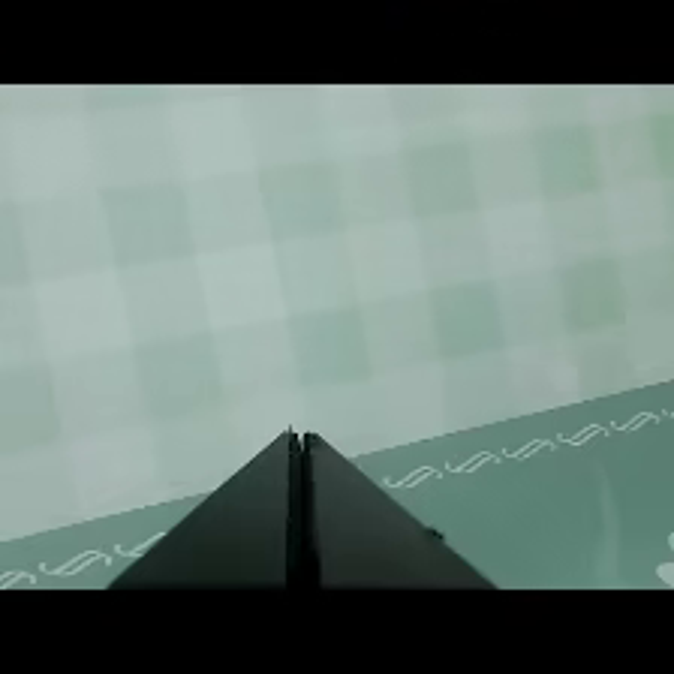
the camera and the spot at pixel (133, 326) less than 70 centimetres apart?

Yes.

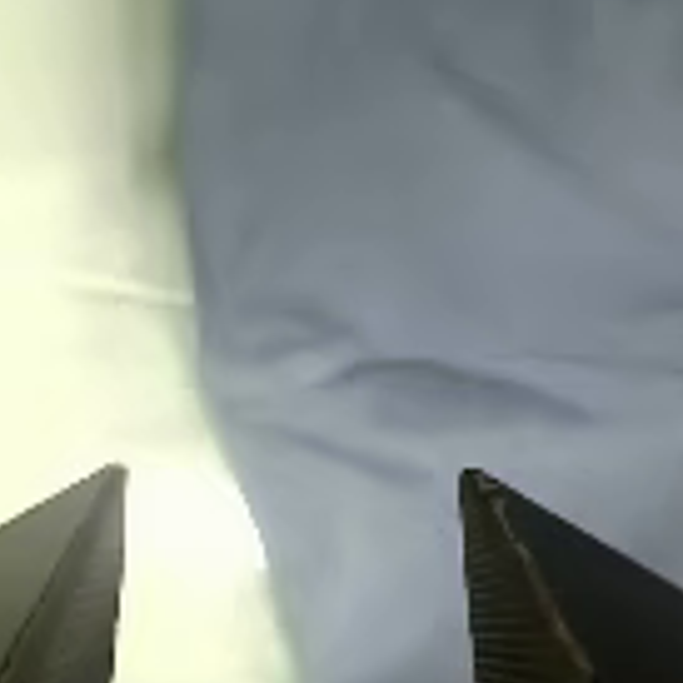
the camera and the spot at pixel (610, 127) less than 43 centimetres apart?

Yes.

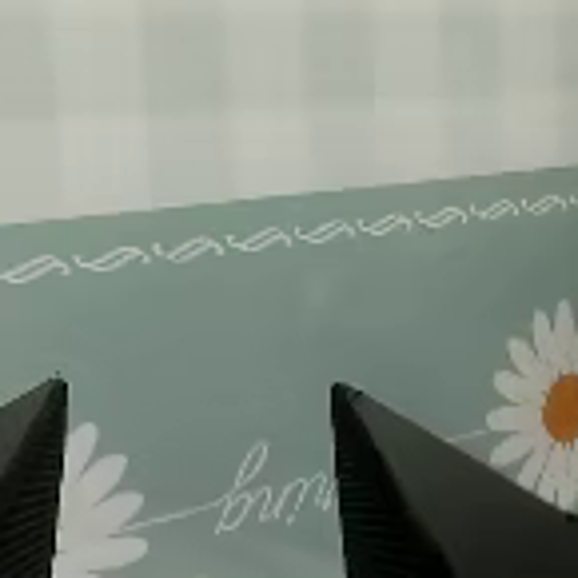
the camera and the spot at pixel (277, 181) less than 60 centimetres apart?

Yes.

